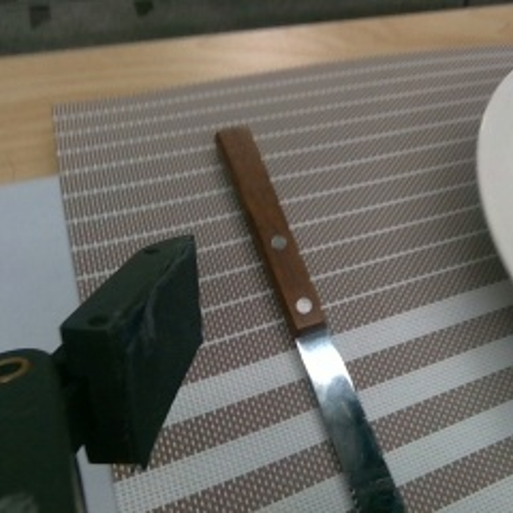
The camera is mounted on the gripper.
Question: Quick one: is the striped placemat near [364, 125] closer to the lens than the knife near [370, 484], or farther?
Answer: farther

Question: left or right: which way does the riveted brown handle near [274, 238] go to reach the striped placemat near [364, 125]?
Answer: right

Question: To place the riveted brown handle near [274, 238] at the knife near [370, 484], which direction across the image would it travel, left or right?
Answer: right

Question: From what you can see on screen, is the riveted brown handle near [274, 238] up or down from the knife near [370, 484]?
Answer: up

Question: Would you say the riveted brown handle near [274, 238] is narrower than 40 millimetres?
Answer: yes

